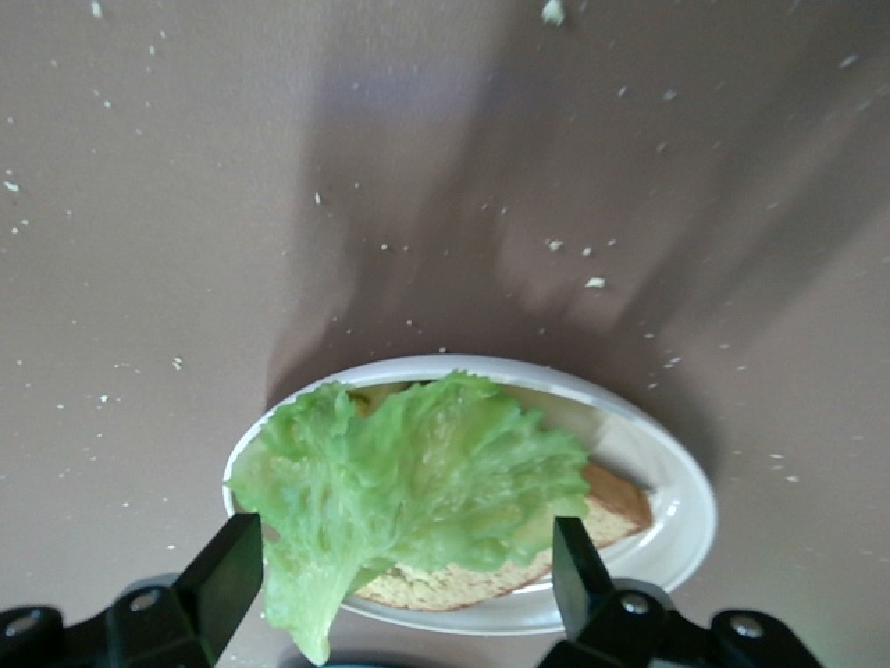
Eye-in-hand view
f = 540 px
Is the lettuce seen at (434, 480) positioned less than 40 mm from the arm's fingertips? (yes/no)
Yes.

